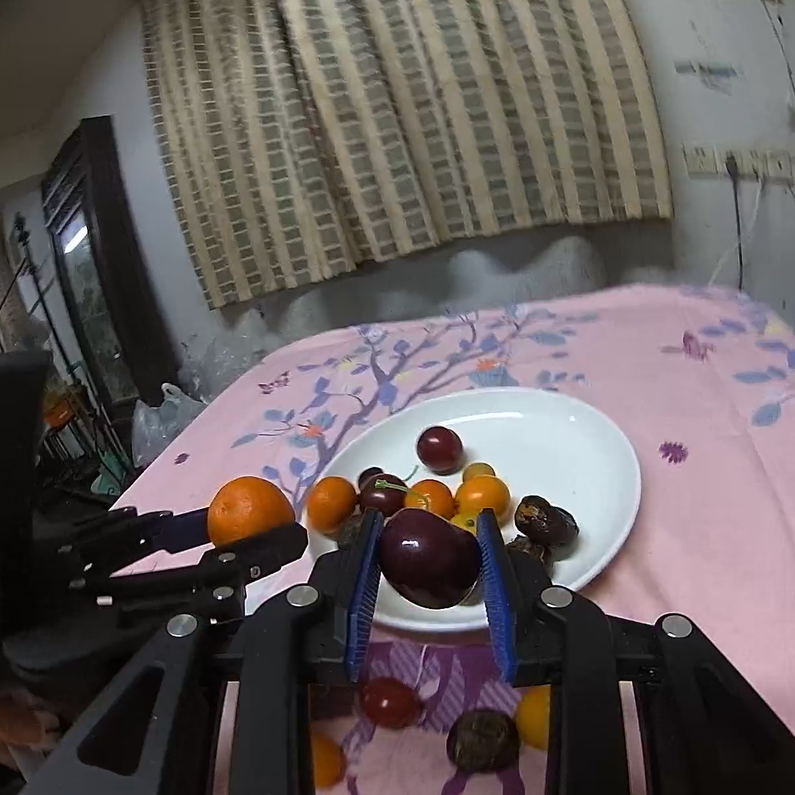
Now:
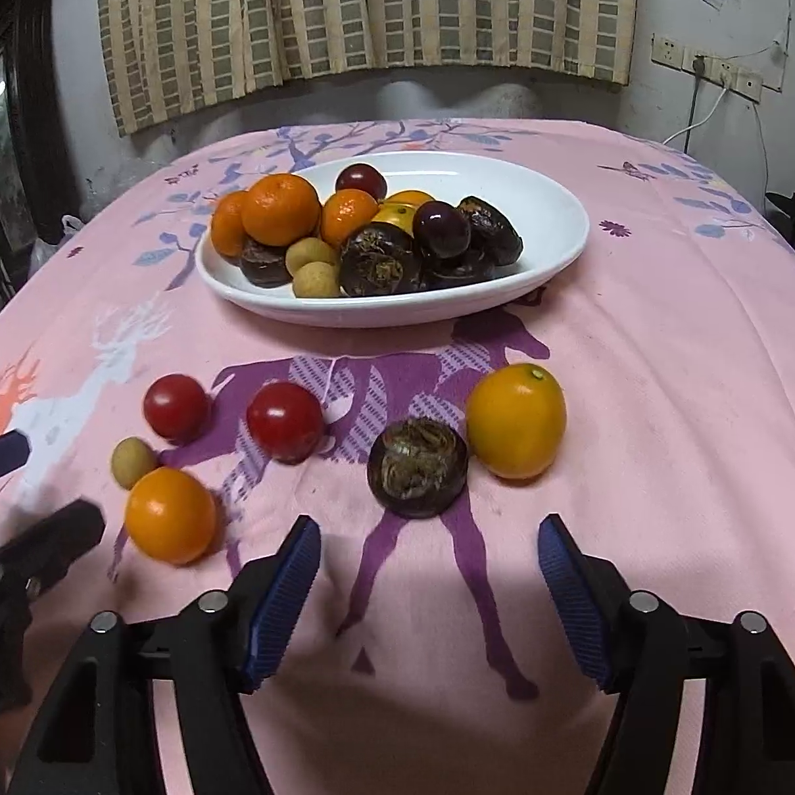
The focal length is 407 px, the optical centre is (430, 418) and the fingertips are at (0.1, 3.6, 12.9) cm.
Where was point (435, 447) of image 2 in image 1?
[491, 737]
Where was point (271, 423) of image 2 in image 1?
[378, 711]
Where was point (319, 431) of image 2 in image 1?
[414, 709]
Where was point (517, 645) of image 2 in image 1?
out of view
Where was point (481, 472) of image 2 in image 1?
[527, 744]
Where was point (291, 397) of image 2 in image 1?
[392, 691]
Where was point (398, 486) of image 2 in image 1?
[465, 760]
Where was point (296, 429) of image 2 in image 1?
[396, 712]
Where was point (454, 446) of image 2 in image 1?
[506, 733]
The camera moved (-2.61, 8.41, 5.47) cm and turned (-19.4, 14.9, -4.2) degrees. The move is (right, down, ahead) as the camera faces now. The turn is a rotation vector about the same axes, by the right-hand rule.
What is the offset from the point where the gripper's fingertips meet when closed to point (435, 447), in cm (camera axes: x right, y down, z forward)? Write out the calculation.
Same point in image 1: (491, 737)
Lens distortion: too large to triangulate
Depth by eye ≈ 13.6 cm
Right of the camera = (x - centre x) * depth / focal length = (435 - 430) * 13.6 / 407 = 0.2 cm
Down from the camera = (y - centre y) * depth / focal length = (447 - 418) * 13.6 / 407 = 1.0 cm
From the fingertips = (right, down, depth) - fingertips = (0.2, 1.0, 13.6) - (0.1, 3.6, 12.9) = (0.1, -2.6, 0.7) cm
Would closing now pinch that exact spot? no
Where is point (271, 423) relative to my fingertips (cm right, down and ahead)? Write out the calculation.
Same point in image 1: (378, 711)
Lens distortion: too large to triangulate
Depth by eye ≈ 14.2 cm
Right of the camera ≈ -5.9 cm
Down from the camera ≈ 0.2 cm
From the fingertips = (right, down, depth) - fingertips = (-5.9, 0.2, 14.2) - (0.1, 3.6, 12.9) = (-6.0, -3.4, 1.3) cm
Would closing now pinch that exact spot? no
